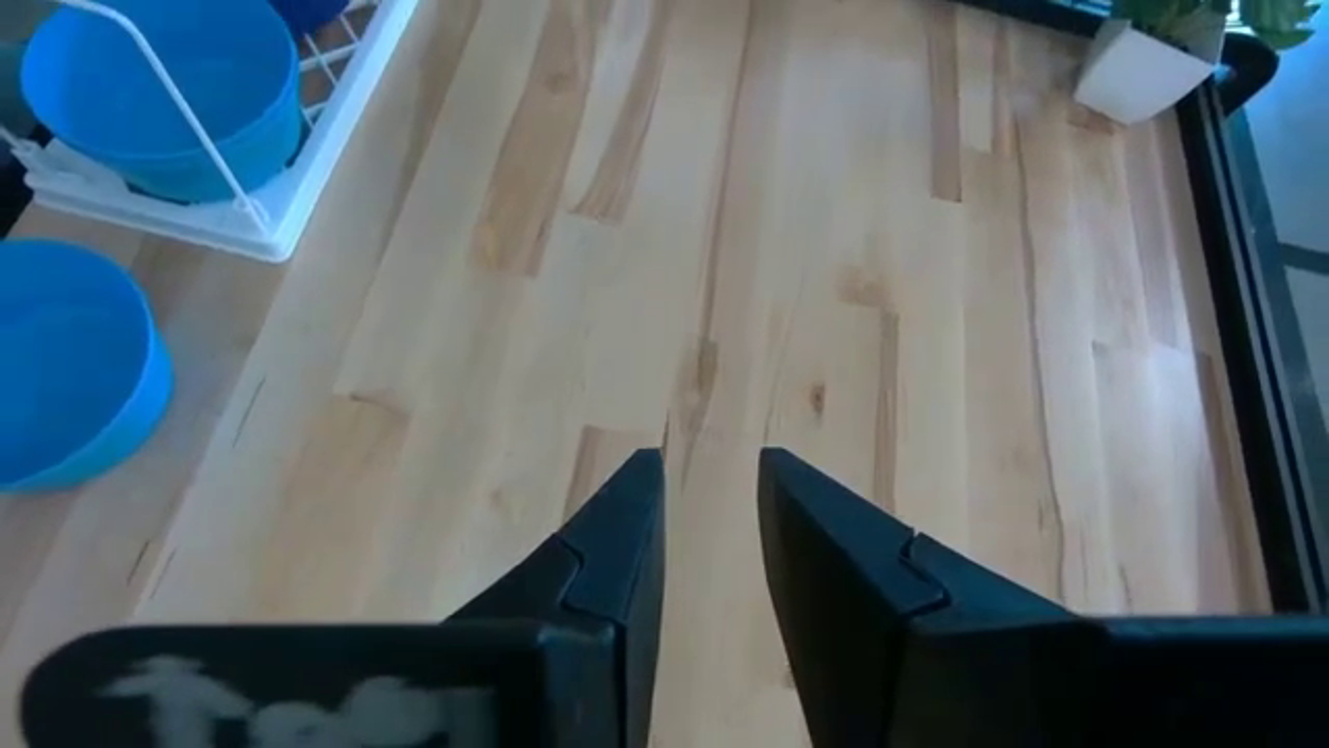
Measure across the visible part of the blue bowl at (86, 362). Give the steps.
True span ≈ 10.4 cm
Edges: (86, 250), (86, 478)
Apparent span = 478 − 250 = 228 px
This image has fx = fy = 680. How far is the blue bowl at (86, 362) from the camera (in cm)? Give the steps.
Distance from the camera = focal length × true span / apparent span = 680 × 10.4 / 228 = 31.0 cm
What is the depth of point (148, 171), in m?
0.314
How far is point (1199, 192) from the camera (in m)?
0.493
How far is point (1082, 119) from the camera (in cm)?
51.1
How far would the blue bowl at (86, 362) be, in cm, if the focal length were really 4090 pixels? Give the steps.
Distance from the camera = focal length × true span / apparent span = 4090 × 10.4 / 228 = 186.6 cm
